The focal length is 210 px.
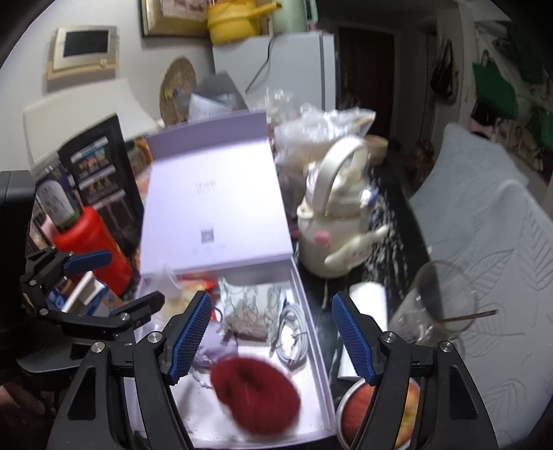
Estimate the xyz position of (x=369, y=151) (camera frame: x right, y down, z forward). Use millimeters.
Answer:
(301, -260, 568)

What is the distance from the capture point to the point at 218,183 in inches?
12.74

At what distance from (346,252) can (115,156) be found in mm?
391

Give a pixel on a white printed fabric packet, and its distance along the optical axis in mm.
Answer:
(247, 310), 230 mm

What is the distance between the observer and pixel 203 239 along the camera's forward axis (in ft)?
0.949

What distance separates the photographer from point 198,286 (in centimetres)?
26.8

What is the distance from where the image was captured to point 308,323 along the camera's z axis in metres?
0.220

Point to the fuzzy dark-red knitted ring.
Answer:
(256, 393)

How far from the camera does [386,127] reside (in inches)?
114.34

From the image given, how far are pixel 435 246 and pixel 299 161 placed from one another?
515mm

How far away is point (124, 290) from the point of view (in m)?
0.315

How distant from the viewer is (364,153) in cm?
22.5

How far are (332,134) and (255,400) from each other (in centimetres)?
36.9

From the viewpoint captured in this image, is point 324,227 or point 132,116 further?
point 132,116

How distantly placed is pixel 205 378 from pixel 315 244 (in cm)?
22.1

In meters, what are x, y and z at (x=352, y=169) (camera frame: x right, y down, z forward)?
(0.092, -0.077, 0.224)

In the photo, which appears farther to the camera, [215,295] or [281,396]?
[215,295]

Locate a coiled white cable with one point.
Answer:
[292,334]

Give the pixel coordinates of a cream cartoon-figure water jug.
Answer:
(335,225)

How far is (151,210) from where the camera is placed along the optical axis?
1.013 ft

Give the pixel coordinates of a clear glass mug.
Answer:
(436, 305)

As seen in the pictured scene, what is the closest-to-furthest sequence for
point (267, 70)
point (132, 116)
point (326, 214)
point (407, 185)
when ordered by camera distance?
1. point (326, 214)
2. point (132, 116)
3. point (267, 70)
4. point (407, 185)
